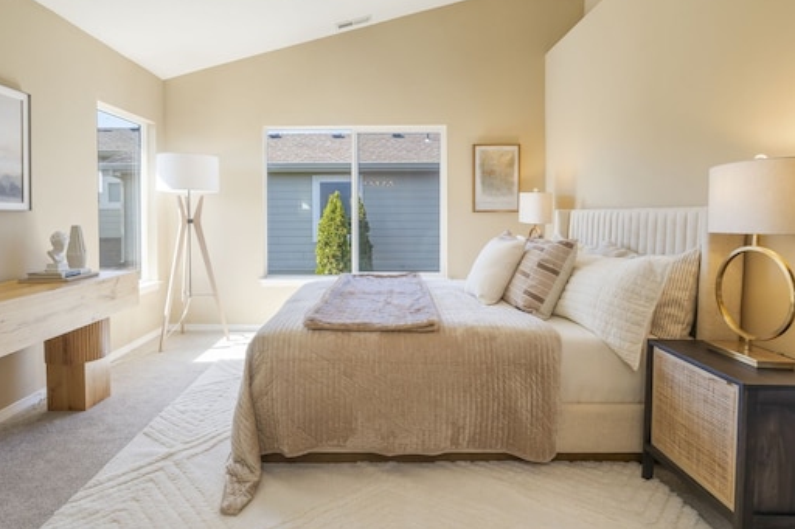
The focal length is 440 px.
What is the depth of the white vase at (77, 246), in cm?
270.1
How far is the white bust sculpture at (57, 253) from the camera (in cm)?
257.8
